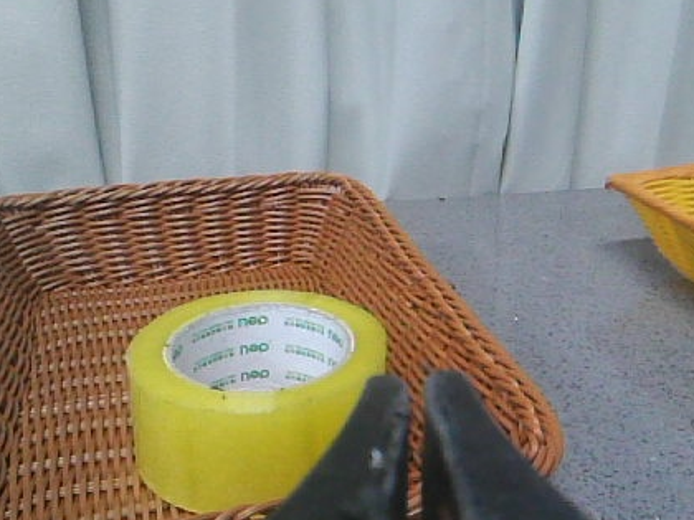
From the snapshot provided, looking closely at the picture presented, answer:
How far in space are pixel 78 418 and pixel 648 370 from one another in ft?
1.018

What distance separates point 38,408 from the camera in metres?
0.411

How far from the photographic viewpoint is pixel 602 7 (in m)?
0.733

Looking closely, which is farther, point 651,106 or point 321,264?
point 651,106

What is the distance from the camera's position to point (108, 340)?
47.3 cm

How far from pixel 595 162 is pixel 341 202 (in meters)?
0.350

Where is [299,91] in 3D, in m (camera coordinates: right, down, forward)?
(-0.039, -0.142, 0.686)

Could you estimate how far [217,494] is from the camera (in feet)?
1.075

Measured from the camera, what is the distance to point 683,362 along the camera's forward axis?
476 millimetres

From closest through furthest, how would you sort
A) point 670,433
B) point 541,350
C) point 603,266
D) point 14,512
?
1. point 14,512
2. point 670,433
3. point 541,350
4. point 603,266

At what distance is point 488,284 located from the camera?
575 mm

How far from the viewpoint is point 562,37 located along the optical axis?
27.67 inches

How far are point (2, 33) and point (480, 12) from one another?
365 mm

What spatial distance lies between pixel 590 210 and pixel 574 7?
17.9 cm

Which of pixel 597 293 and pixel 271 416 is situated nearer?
pixel 271 416

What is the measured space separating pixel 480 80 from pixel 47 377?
427 mm

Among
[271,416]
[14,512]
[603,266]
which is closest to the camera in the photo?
[271,416]

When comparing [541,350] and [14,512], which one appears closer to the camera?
[14,512]

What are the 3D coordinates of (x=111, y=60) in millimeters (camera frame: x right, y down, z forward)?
(-182, -156, 650)

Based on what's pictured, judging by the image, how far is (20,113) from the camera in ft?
2.107

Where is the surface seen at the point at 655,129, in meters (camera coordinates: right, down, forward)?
(0.298, -0.126, 0.766)

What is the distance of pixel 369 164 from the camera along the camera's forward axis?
0.736 meters

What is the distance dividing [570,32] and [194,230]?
38.2 centimetres
